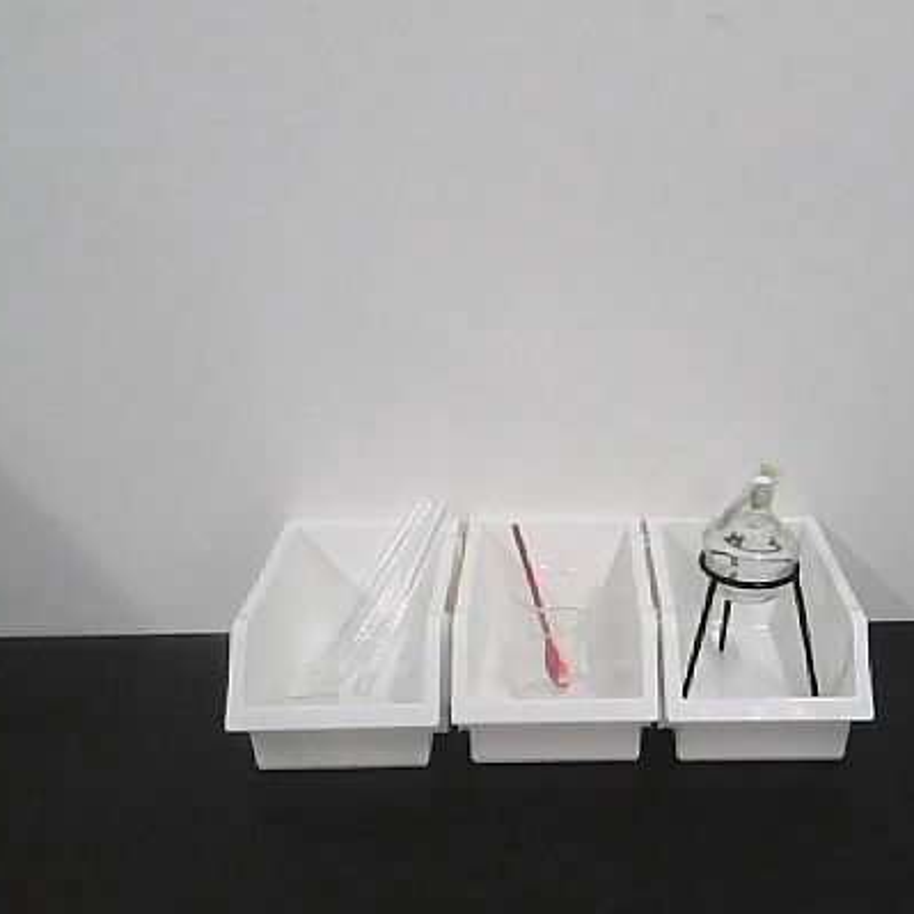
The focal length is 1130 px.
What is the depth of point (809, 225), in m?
0.92
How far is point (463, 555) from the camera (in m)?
0.97
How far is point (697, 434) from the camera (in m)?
0.99
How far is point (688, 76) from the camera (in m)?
0.87
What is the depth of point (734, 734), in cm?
85.0
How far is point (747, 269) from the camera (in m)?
0.93
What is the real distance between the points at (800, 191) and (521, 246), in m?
0.23
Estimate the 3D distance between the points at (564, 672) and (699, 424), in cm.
24.5
